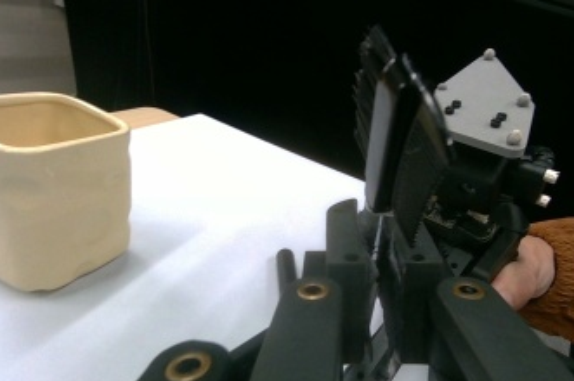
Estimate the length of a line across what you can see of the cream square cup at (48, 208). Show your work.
Physical size ~ 13.6 cm
Opposite edges: (48, 94), (48, 288)
Apparent size = 288 - 94 = 194 px
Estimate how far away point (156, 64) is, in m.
1.30
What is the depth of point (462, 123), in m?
0.16
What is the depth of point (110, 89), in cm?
127.6
